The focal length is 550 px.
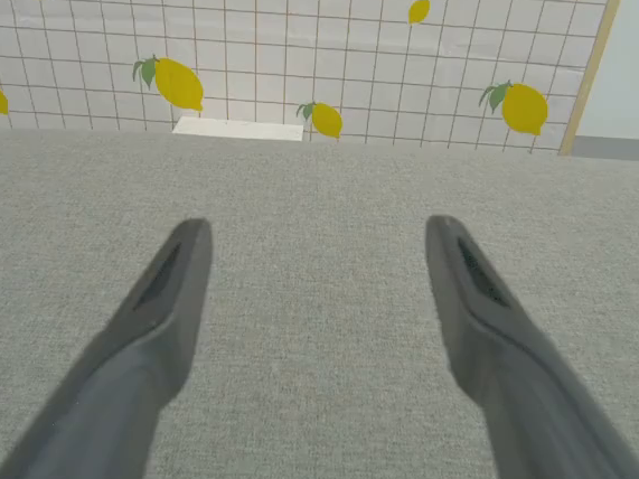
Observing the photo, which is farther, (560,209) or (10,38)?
(10,38)

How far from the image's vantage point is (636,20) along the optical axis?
3.341ft

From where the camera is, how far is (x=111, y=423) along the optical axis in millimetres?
71

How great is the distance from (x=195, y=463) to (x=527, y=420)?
16.4 centimetres

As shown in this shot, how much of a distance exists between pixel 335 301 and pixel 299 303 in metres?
0.02

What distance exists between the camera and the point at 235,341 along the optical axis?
253 mm

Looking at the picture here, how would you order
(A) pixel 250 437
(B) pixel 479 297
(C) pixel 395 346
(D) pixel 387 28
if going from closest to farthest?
(B) pixel 479 297 → (A) pixel 250 437 → (C) pixel 395 346 → (D) pixel 387 28

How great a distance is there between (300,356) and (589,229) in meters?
0.21

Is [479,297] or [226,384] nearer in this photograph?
[479,297]

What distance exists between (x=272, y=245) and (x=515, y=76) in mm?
737

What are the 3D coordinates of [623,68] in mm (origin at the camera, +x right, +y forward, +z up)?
(604, 1077, 340)

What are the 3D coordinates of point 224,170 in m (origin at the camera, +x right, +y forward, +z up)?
(-0.068, 0.386, 0.050)

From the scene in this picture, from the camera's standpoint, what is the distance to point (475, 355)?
0.09 metres

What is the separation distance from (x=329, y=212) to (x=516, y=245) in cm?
11.2

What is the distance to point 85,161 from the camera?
391mm

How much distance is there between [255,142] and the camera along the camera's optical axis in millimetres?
432

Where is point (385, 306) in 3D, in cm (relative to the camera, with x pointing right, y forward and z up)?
(3.2, 27.6, -3.3)

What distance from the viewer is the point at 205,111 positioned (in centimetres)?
94.7

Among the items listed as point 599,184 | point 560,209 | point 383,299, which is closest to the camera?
point 383,299

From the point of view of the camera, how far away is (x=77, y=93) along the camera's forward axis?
0.93m

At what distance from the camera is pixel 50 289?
0.28 meters

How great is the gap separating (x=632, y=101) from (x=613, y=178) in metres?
0.85

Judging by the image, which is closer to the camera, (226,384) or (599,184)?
(226,384)
